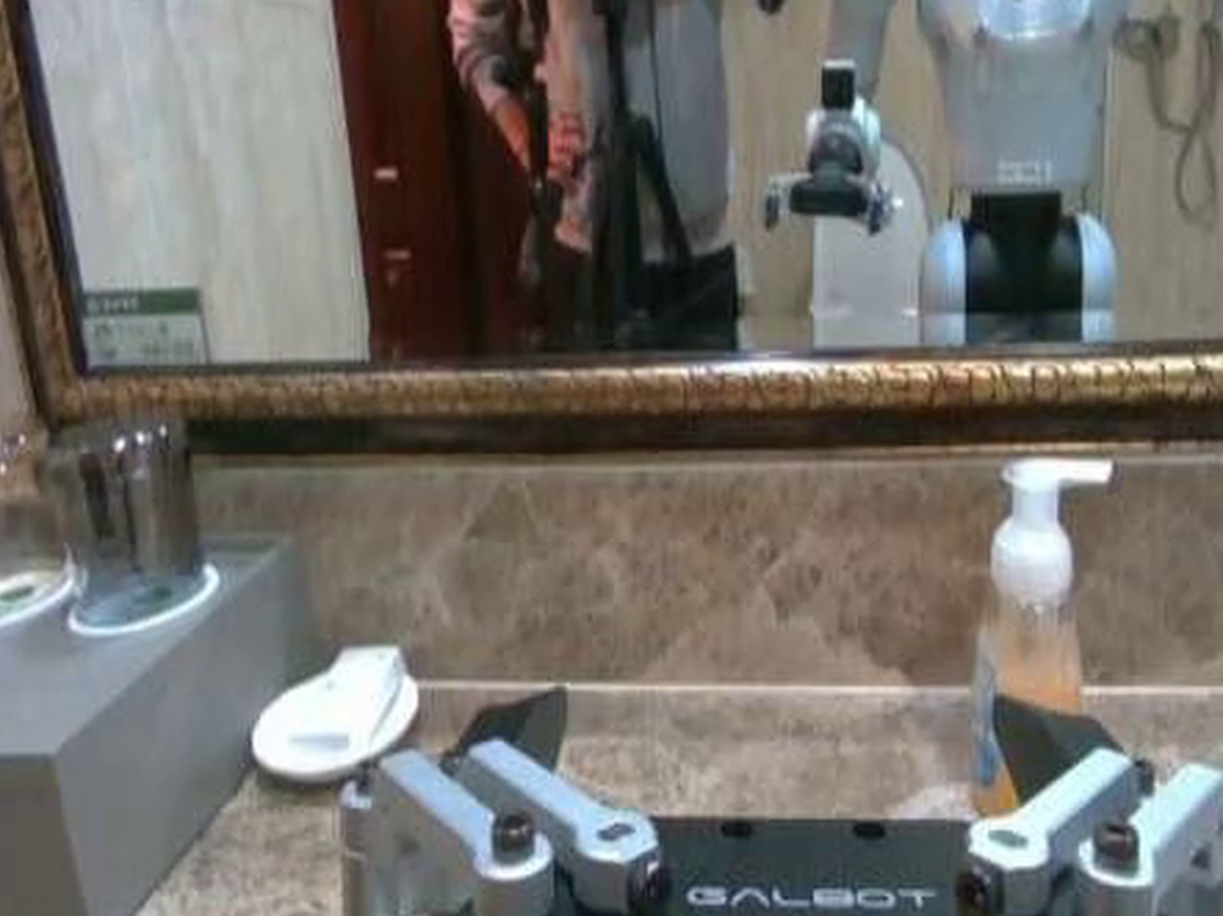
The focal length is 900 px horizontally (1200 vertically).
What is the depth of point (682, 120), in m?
1.32
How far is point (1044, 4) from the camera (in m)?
0.95
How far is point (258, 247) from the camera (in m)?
0.87
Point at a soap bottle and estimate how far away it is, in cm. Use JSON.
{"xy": [1030, 651], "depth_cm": 40.6}
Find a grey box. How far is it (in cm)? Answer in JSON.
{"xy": [34, 770], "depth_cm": 37.6}
